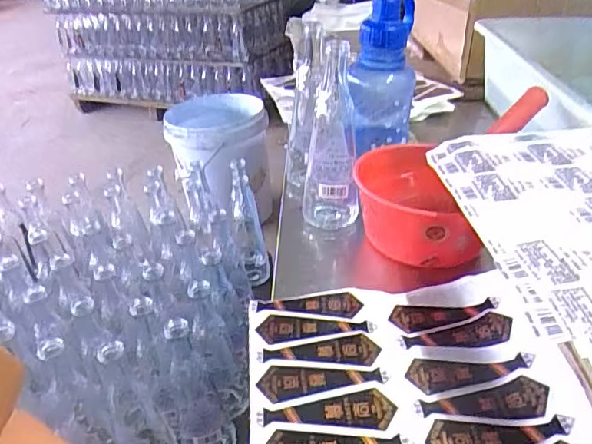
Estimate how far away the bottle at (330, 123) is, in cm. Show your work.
Edges: (331, 39), (330, 230)
Real size ≈ 22.0 cm
Size in pixels = sqrt((331 - 330)^2 + (230 - 39)^2) = 191 px
Focal length ≈ 530 px
Distance = focal length * real size / size in pixels = 530 * 22.0 / 191 = 61.0 cm
